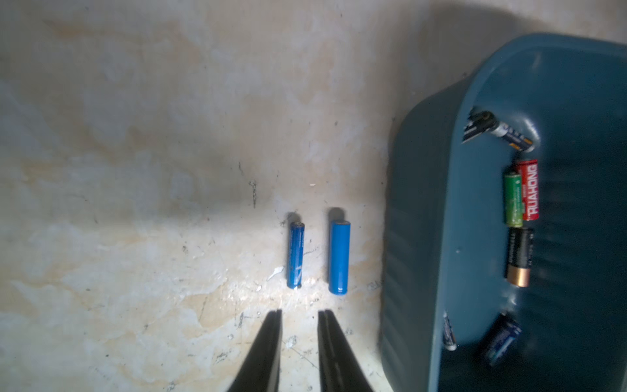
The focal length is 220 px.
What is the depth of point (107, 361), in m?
0.14
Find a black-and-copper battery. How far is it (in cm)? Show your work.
Pixel: (520, 255)
Edge pixels: (517, 286), (522, 227)
Span in pixels = √((522 − 517)² + (286 − 227)²) = 59 px
Physical span ≈ 4.8 cm
Distance from the camera = focal length × physical span / span in pixels = 220 × 4.8 / 59 = 17.9 cm
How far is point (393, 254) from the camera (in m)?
0.15
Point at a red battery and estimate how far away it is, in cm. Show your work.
Pixel: (529, 190)
Edge pixels: (526, 160), (533, 220)
Span in pixels = √((533 − 526)² + (220 − 160)²) = 60 px
Physical span ≈ 4.7 cm
Distance from the camera = focal length × physical span / span in pixels = 220 × 4.7 / 60 = 17.2 cm
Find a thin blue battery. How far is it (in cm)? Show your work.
Pixel: (296, 253)
Edge pixels: (293, 288), (297, 221)
Span in pixels = √((297 − 293)² + (288 − 221)²) = 67 px
Physical span ≈ 4.3 cm
Distance from the camera = focal length × physical span / span in pixels = 220 × 4.3 / 67 = 14.1 cm
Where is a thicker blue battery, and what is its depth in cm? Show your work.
Pixel: (338, 255)
Edge pixels: (338, 295), (340, 220)
Span in pixels = √((340 − 338)² + (295 − 220)²) = 75 px
Physical span ≈ 4.9 cm
Distance from the camera = focal length × physical span / span in pixels = 220 × 4.9 / 75 = 14.4 cm
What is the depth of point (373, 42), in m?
0.15
